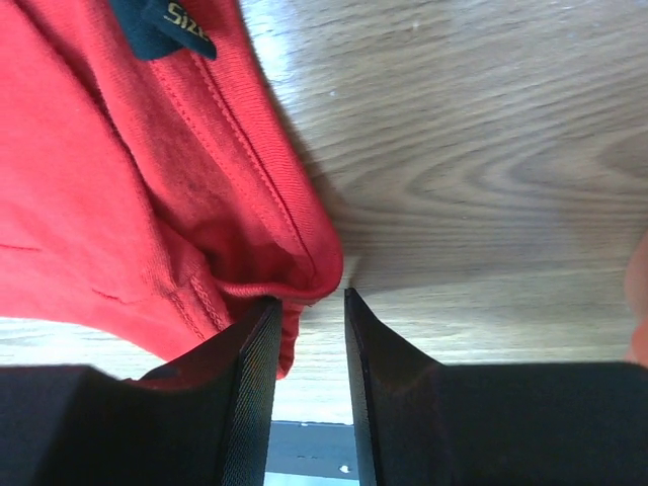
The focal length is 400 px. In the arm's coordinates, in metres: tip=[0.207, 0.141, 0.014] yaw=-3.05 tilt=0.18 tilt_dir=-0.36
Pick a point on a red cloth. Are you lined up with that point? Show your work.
Red cloth: pixel (160, 207)
Going straight down, the gripper lands at: (310, 297)
Offset right in the image ≈ -0.043 m
Offset up in the image ≈ 0.044 m
Image right, in the arm's axes = (cos(yaw), sin(yaw)) = (cos(-3.05), sin(-3.05)) = (-0.996, -0.091)
Image up, in the arm's axes = (-sin(yaw), cos(yaw)) = (0.091, -0.996)
Move = offset right × image right + offset up × image up = -0.043 × (-0.996, -0.091) + 0.044 × (0.091, -0.996) = (0.047, -0.040) m
Goal = tip + move = (0.207, 0.141) + (0.047, -0.040) = (0.254, 0.101) m
Length of the move = √(0.047² + (-0.040)²) = 0.062 m
Lined up (within 0.02 m)? 0.062 ≥ 0.02, so no
